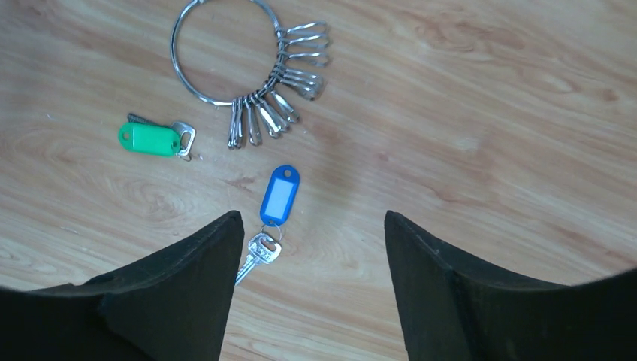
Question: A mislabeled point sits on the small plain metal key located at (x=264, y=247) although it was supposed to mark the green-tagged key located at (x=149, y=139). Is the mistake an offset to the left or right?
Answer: right

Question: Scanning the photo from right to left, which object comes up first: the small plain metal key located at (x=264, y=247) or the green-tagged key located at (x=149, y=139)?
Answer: the small plain metal key

